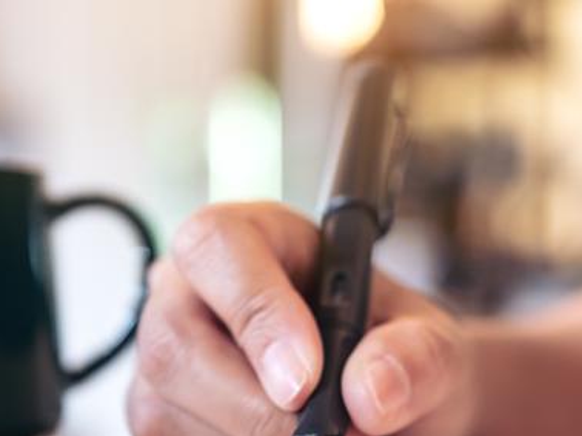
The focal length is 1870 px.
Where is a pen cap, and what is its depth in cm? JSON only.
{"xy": [365, 142], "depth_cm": 54.1}
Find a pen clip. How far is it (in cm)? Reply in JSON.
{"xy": [394, 167], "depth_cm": 55.7}
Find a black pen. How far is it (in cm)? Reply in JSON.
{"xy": [347, 256], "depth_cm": 51.2}
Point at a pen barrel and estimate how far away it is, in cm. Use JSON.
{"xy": [337, 325], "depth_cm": 49.2}
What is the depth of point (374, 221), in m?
0.532
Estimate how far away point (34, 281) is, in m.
0.596
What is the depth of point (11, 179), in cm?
59.2
